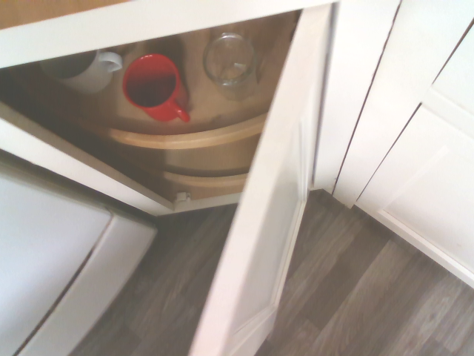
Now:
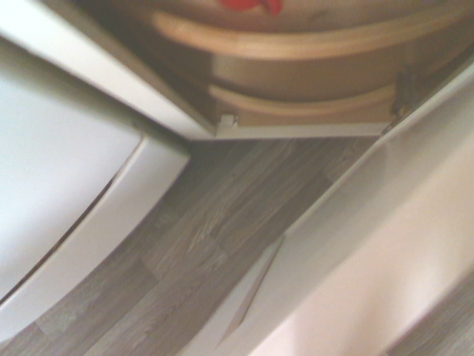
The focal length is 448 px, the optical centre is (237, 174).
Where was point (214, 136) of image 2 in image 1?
[173, 210]
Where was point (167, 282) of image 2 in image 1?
[148, 340]
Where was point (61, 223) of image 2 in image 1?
[56, 287]
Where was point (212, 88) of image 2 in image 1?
[166, 174]
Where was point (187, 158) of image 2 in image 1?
[153, 230]
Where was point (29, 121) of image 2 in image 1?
[32, 208]
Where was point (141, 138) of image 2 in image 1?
[111, 216]
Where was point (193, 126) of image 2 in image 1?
[155, 204]
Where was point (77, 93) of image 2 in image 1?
[62, 188]
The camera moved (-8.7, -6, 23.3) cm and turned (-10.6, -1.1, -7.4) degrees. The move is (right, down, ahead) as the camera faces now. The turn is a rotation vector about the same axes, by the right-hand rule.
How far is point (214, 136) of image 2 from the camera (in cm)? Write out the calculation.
Match in image 1: (173, 210)
Lens distortion: small
Without the rotation = (173, 210) rotated by (10.6, 1.1, 7.4) degrees = (183, 119)
Shift in x = 183 − 214 = -31 px
Pixels from centre = 183 − 237 = -54 px
Depth = (focal length × move right − pixels from centre × move ahead) / shift = (448 × (-8.7) − (-54) × 23.3) / (-31) = (-3897.6 − (-1258.2)) / (-31) = -2639.4 / (-31) = 85.1 cm
